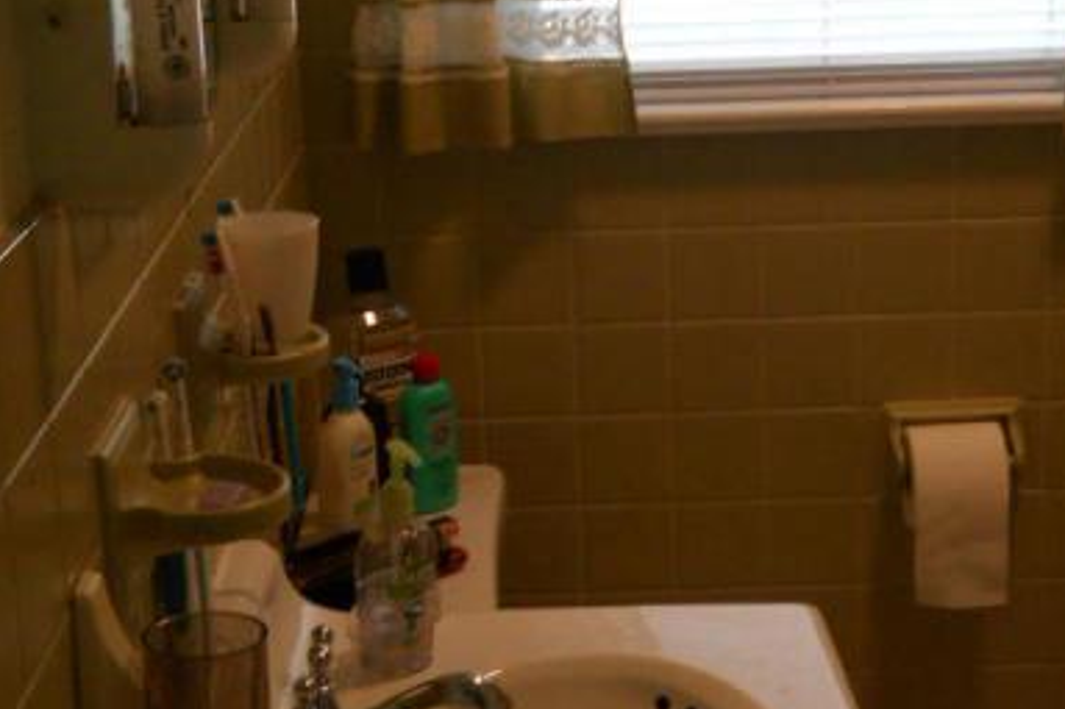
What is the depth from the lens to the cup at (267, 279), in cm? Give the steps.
Edge pixels: (276, 210), (276, 350)
Actual size across the line of sight ≈ 10.1 cm
Size in pixels = 350 - 210 = 140 px
Focal length ≈ 2280 px
Depth = focal length · actual size / size in pixels = 2280 · 10.1 / 140 = 164.5 cm
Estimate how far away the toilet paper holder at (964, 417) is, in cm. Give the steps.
Edge pixels: (888, 445), (1025, 438)
Actual size across the line of sight ≈ 15.9 cm
Size in pixels = √((1025 - 888)² + (445 - 438)²) = 137 px
Depth = focal length · actual size / size in pixels = 2280 · 15.9 / 137 = 264.6 cm
